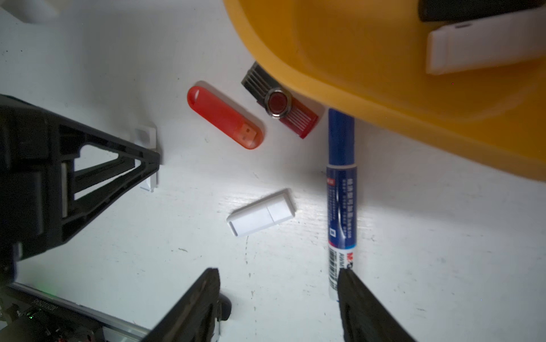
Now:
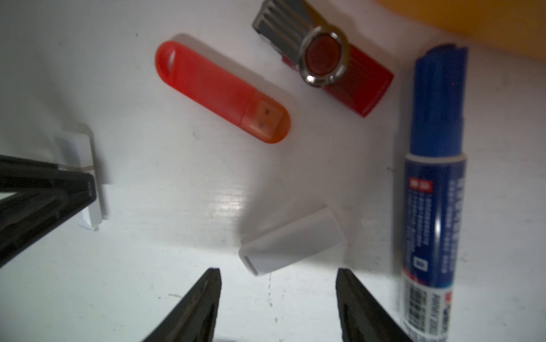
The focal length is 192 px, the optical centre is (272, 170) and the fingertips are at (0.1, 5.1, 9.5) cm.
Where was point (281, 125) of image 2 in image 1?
[255, 139]
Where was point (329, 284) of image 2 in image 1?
[285, 250]
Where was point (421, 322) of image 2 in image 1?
[335, 274]
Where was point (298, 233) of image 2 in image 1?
[263, 208]
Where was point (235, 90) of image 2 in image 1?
[229, 116]
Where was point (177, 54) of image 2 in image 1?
[199, 92]
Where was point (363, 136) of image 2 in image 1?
[303, 150]
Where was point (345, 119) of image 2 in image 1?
[293, 139]
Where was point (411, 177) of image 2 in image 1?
[327, 177]
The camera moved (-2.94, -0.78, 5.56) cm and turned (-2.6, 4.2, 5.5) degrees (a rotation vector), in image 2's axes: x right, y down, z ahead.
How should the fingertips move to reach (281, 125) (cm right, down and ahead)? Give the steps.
Same point in image 1: (255, 139)
Lens distortion: small
Corrected for the turn = (255, 139) rotated by (2.6, -4.2, -5.5) degrees = (237, 132)
Disparity in x = 237 - 281 = -44 px
Pixels from centre = 237 - 272 = -35 px
Depth = (focal length * move right - pixels from centre * move ahead) / disparity = (192 * (-2.94) - (-35) * 5.56) / (-44) = (-564.48 - (-194.6)) / (-44) = -369.88 / (-44) = 8.4 cm
Right of the camera ≈ 0.4 cm
Down from the camera ≈ -1.8 cm
From the fingertips = (right, down, depth) - fingertips = (0.4, -1.8, 8.4) - (0.1, 5.1, 9.5) = (0.3, -6.9, -1.1) cm
If I closed now, would that point be between the fingertips? no
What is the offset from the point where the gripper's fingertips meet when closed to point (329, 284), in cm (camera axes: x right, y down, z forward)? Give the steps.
Same point in image 1: (285, 250)
Lens distortion: small
Corrected for the turn = (285, 250) rotated by (2.6, -4.2, -5.5) degrees = (278, 239)
Disparity in x = 278 - 329 = -51 px
Pixels from centre = 278 - 272 = 6 px
Depth = (focal length * move right - pixels from centre * move ahead) / disparity = (192 * (-2.94) - 6 * 5.56) / (-51) = (-564.48 - 33.36) / (-51) = -597.84 / (-51) = 11.7 cm
Right of the camera ≈ 3.5 cm
Down from the camera ≈ 6.5 cm
From the fingertips = (right, down, depth) - fingertips = (3.5, 6.5, 11.7) - (0.1, 5.1, 9.5) = (3.4, 1.4, 2.2) cm
If I closed now, would that point be between the fingertips? no
